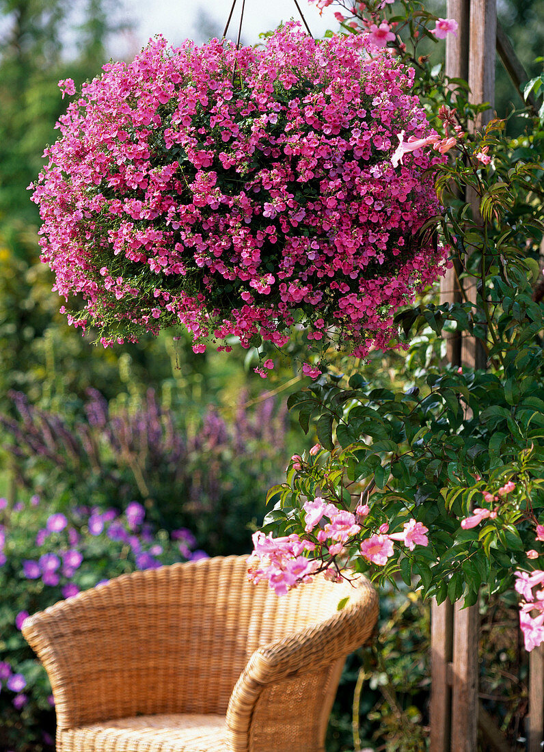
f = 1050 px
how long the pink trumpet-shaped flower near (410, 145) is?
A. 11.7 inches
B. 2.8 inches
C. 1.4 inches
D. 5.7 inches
B. 2.8 inches
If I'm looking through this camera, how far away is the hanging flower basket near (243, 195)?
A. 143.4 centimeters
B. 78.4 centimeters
A. 143.4 centimeters
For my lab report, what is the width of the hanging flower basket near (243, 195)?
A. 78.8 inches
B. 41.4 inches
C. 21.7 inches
C. 21.7 inches
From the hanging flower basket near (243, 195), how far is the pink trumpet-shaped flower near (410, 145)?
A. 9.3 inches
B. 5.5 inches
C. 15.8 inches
A. 9.3 inches
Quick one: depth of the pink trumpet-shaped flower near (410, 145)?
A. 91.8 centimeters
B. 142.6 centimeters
B. 142.6 centimeters
